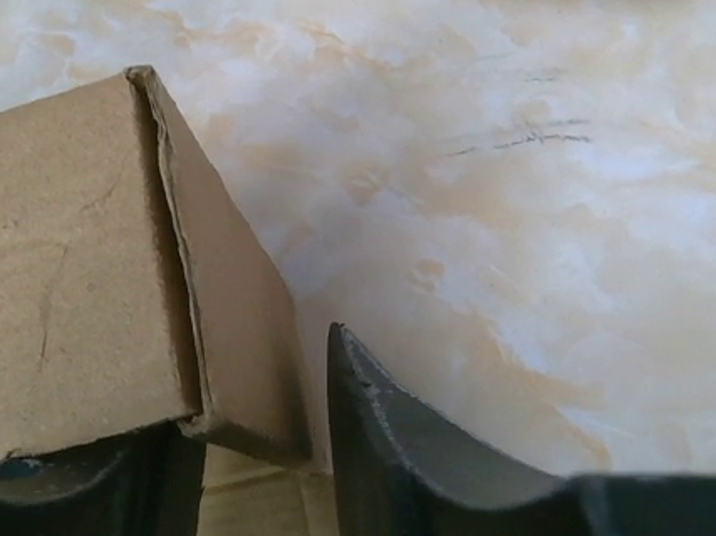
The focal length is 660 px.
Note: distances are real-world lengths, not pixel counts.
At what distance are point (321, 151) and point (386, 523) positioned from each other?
124 mm

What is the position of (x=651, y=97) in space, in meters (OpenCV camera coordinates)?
(0.076, -0.044, 0.178)

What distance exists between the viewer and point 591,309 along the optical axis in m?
0.164

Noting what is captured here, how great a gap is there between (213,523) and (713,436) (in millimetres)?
115

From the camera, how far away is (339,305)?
0.168 m

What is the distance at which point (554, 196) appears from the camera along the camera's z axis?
6.78 inches

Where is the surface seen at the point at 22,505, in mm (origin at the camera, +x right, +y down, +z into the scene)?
(-20, 14, 37)

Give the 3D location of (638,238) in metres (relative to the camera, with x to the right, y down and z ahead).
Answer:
(0.068, -0.007, 0.168)

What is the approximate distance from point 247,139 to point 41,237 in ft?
0.365

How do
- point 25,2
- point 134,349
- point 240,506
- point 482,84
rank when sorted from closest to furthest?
point 134,349 < point 240,506 < point 482,84 < point 25,2

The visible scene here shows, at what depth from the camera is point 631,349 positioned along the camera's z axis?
0.526 ft

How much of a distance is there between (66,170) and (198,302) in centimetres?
2.4

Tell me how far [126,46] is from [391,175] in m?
0.094

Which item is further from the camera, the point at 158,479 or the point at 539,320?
the point at 539,320

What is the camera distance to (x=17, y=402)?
7.3cm

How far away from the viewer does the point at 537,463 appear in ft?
0.507

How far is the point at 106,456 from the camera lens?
7.6cm

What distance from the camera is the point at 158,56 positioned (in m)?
0.195

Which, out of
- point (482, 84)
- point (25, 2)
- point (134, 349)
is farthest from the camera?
point (25, 2)

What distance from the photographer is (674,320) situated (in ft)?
0.529

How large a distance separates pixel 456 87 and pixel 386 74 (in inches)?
0.78

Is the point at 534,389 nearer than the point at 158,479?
No

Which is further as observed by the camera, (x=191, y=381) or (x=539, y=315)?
(x=539, y=315)
